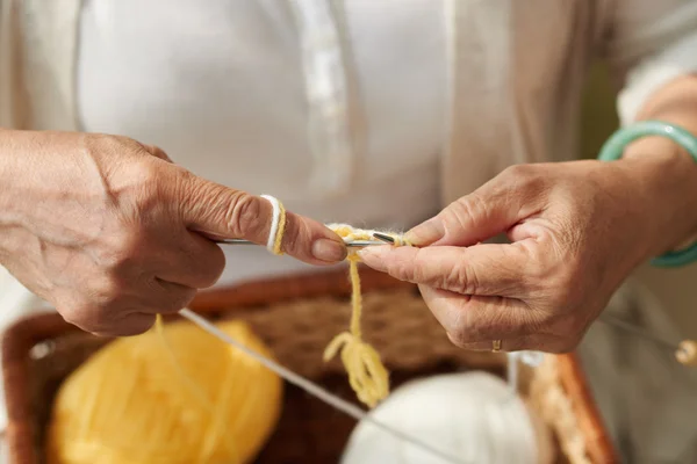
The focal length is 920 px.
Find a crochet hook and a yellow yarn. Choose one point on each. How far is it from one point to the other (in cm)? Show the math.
Crochet hook: pixel (347, 243), depth: about 36.9 cm
Yellow yarn: pixel (352, 340), depth: about 42.4 cm
Difference across the image: about 4.5 cm
Depth difference = 42.4 - 36.9 = 5.5 cm
Total distance = sqrt(difference across the image^2 + depth difference^2) = sqrt(4.5^2 + 5.5^2) = 7.1 cm
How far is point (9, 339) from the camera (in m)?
0.471
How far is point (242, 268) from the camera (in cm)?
54.2
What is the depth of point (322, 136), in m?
0.458
